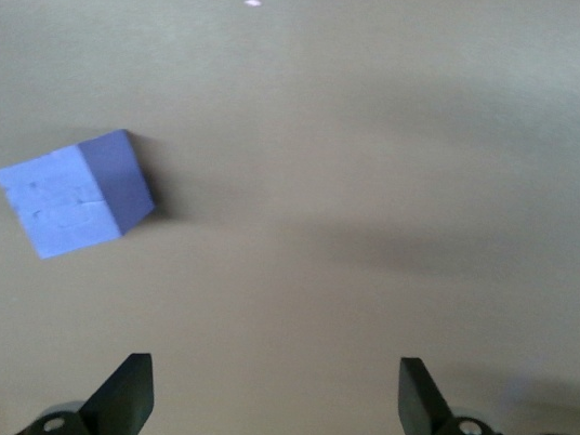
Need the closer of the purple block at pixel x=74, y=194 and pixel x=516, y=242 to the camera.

the purple block at pixel x=74, y=194

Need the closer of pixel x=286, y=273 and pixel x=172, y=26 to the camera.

pixel x=172, y=26

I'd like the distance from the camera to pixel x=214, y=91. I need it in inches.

11.4in

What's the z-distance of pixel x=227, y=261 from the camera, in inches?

13.1in

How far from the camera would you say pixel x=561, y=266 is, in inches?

12.4in

